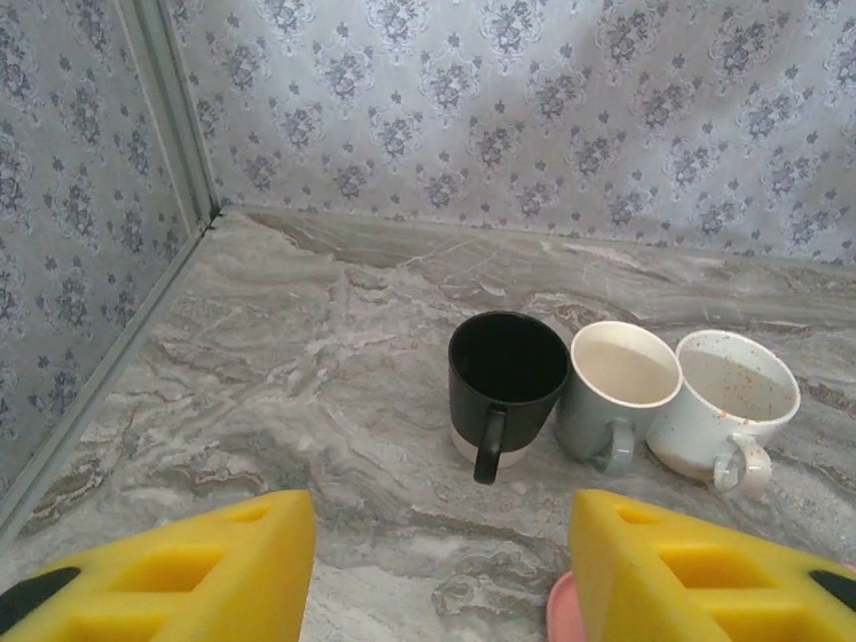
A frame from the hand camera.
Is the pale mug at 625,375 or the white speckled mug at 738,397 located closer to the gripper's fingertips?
The pale mug

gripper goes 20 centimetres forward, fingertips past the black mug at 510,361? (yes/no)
No

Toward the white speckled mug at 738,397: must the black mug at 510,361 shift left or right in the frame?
Right

